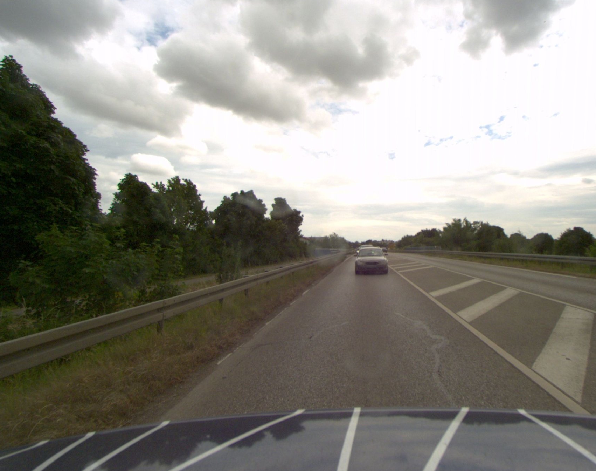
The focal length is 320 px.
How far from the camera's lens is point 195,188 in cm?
2911

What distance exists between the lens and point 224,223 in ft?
101

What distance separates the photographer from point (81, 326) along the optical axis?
233 inches

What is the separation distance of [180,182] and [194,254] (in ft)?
20.2

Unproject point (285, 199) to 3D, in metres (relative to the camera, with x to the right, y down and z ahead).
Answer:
(-1.12, -4.36, 40.48)

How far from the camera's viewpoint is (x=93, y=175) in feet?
34.3

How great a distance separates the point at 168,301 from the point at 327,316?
3.99 m

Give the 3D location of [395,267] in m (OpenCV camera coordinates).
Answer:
(7.10, 2.27, 21.97)

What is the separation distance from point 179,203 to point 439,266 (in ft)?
67.4

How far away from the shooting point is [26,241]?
8584 mm

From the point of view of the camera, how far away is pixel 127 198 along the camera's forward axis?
76.0ft

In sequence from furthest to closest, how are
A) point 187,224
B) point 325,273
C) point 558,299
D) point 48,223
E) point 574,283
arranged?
1. point 187,224
2. point 325,273
3. point 574,283
4. point 48,223
5. point 558,299

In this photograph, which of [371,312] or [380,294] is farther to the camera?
[380,294]

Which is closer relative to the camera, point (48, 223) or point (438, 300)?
point (438, 300)

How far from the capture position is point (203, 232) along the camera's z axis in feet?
90.4

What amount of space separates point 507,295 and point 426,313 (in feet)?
11.1

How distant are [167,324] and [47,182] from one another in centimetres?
624

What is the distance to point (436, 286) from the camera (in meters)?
11.4

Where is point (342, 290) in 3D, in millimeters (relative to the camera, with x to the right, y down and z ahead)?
(1701, 2024, 11574)

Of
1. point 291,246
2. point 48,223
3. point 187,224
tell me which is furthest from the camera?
point 291,246

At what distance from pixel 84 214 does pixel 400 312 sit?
9068 mm

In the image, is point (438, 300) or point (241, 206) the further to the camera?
point (241, 206)

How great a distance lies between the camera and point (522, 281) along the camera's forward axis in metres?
11.1
